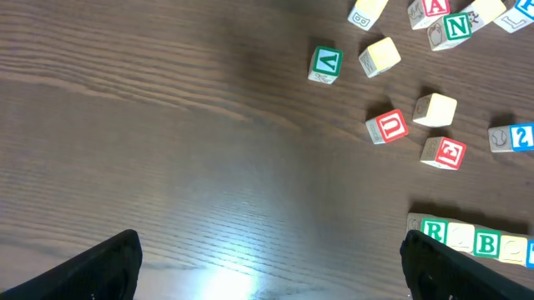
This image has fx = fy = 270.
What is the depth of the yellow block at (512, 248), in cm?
30.2
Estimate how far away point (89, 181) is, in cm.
31.8
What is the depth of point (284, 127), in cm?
32.5
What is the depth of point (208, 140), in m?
0.323
